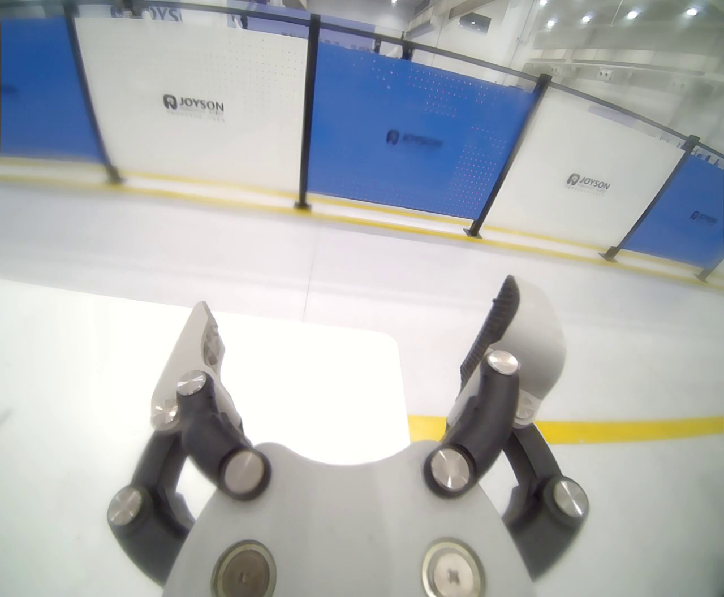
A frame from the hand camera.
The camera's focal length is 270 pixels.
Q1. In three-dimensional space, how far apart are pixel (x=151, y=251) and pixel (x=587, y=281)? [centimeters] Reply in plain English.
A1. The Euclidean distance from pixel (x=151, y=251) to pixel (x=587, y=281) measures 292.0cm.

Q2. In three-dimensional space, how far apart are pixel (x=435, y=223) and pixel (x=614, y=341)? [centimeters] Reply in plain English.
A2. The Euclidean distance from pixel (x=435, y=223) to pixel (x=614, y=341) measures 140.6cm.

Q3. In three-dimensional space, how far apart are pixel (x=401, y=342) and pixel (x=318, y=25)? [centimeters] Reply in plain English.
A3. The Euclidean distance from pixel (x=401, y=342) to pixel (x=318, y=25) measures 182.6cm.

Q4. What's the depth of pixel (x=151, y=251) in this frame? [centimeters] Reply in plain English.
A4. Along the camera's viewing axis, pixel (x=151, y=251) is 147.7cm out.

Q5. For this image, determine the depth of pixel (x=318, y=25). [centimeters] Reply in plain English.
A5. The distance between the lens and pixel (x=318, y=25) is 146.8cm.

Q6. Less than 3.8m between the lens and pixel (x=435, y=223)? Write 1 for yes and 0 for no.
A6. 1

